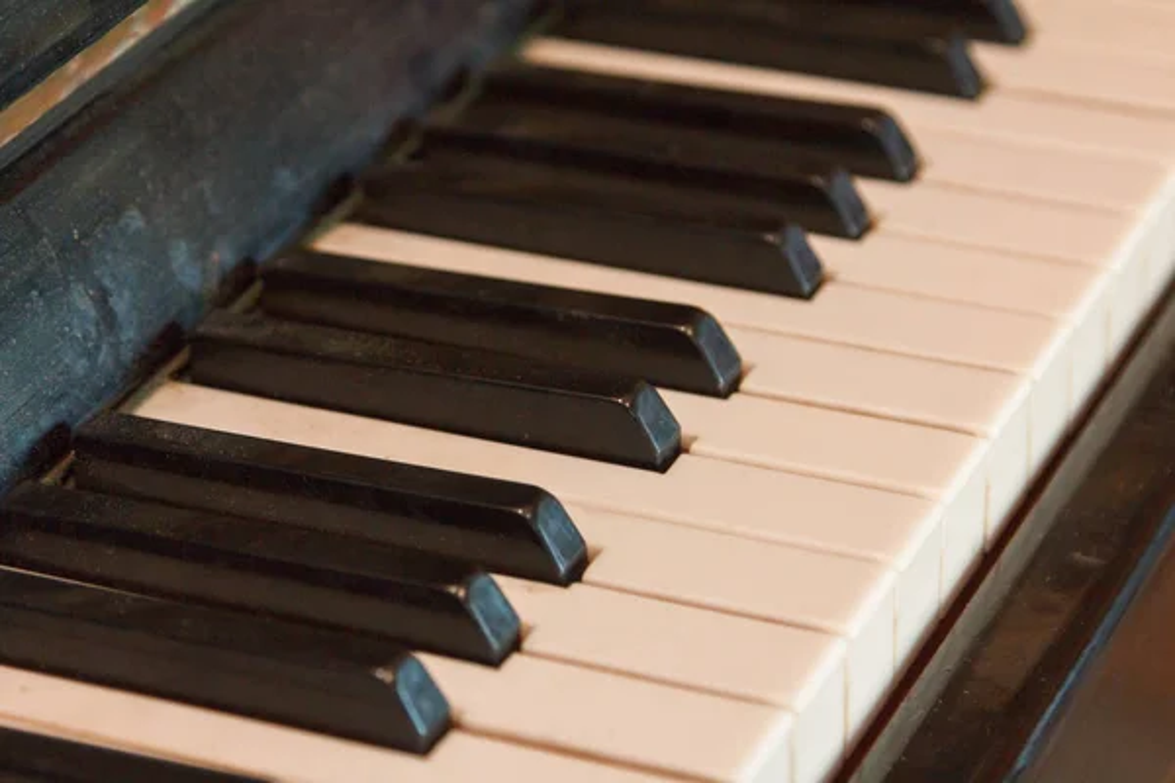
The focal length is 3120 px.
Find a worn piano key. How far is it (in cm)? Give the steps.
Location: (674, 502)
Edge pixels: (157, 390), (939, 578)
Apparent span = √((939 - 157)² + (578 - 390)²) = 804 px
True span ≈ 13.9 cm
Distance from the camera = focal length · true span / apparent span = 3120 · 13.9 / 804 = 53.9 cm
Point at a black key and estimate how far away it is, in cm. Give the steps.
Location: (335, 496)
Edge pixels: (77, 445), (586, 547)
Apparent span = √((586 - 77)² + (547 - 445)²) = 519 px
True span ≈ 9.0 cm
Distance from the camera = focal length · true span / apparent span = 3120 · 9.0 / 519 = 54.1 cm
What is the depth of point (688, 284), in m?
0.618
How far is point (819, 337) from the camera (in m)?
0.593
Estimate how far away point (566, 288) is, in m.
0.604
